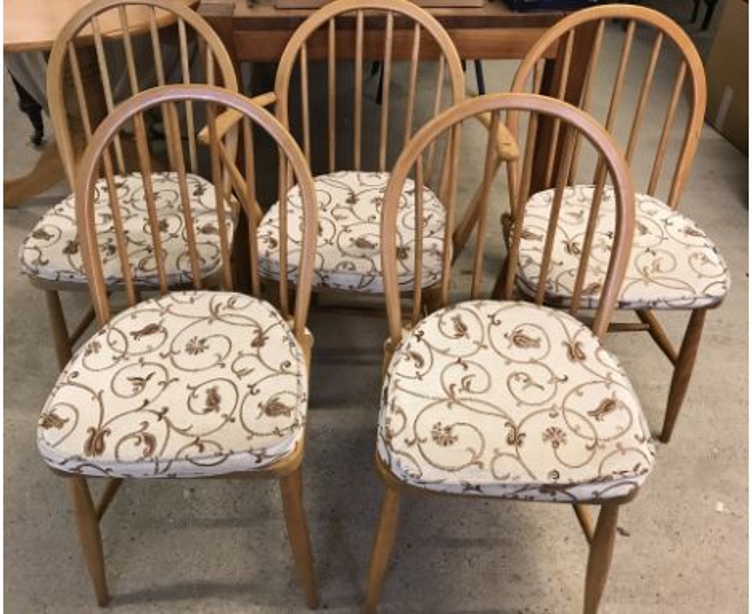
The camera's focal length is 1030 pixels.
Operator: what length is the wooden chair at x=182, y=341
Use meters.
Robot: ~0.82 m
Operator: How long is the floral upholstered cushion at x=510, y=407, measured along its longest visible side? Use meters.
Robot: ~0.41 m
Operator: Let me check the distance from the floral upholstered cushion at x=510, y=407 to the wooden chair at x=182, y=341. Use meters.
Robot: ~0.54 m
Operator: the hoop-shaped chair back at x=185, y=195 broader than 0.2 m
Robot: yes
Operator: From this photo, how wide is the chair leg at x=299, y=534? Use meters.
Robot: ~0.03 m
